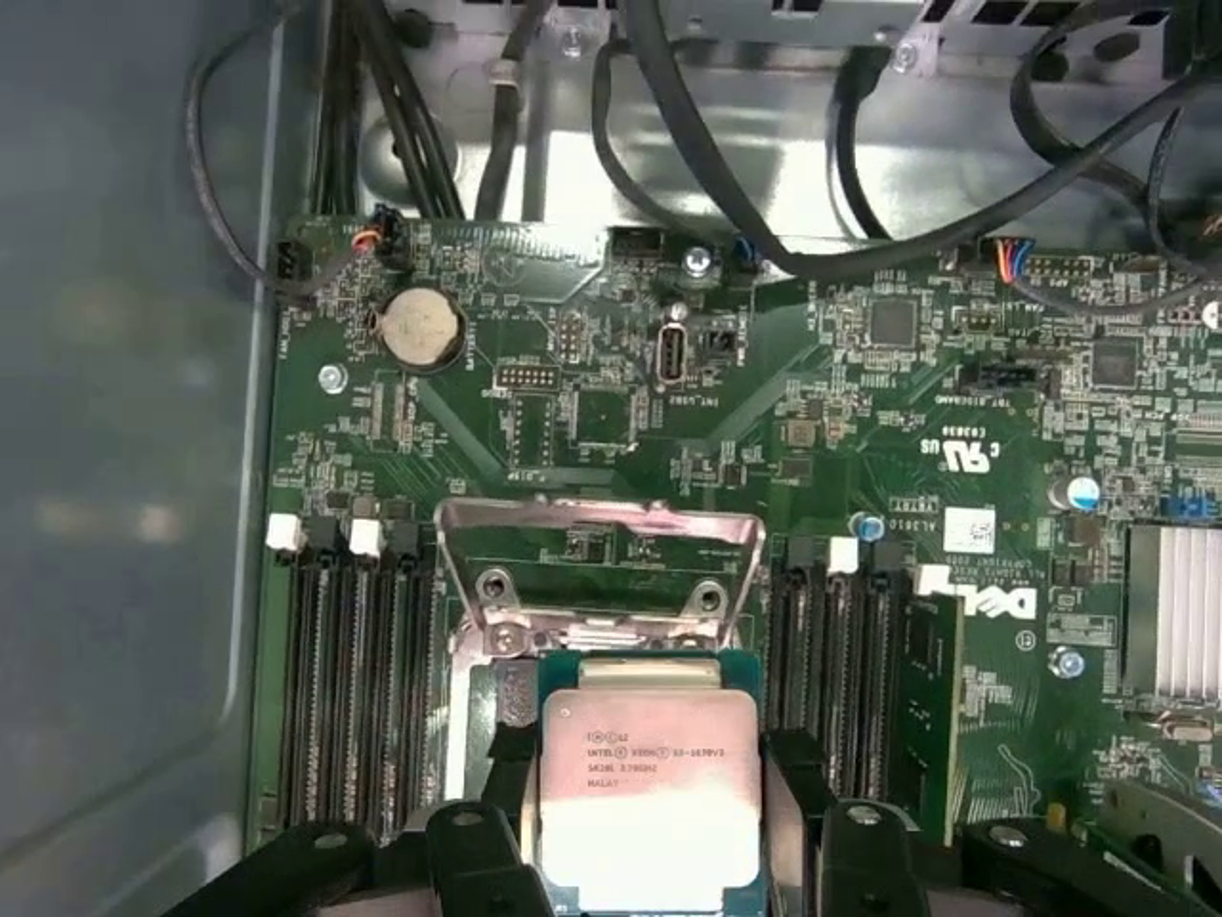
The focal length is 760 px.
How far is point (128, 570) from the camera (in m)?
0.152
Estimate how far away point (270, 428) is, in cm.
20.3
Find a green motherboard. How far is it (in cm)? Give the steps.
Position in the image: (905, 419)
Opposite edges: (298, 533), (1207, 533)
Span in the image = 1207 - 298 = 909 px
Physical span: about 22.9 cm
Distance from the camera = focal length * physical span / span in the image = 760 * 22.9 / 909 = 19.1 cm
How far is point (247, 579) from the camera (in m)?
0.196
